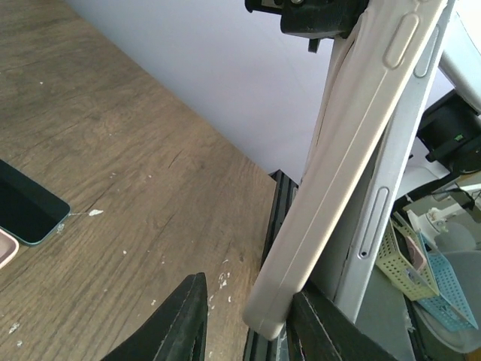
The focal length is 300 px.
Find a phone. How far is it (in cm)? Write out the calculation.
Position in the image: (32, 212)
Opposite edges: (5, 230), (36, 183)
Size in the image = √((36 - 5)² + (230 - 183)²) = 56 px
Physical size ≈ 6.9 cm
Depth = focal length · physical size / size in the image = 300 · 6.9 / 56 = 37.0 cm
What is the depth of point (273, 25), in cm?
66.2
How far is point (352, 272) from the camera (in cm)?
7.9
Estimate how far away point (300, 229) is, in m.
0.075
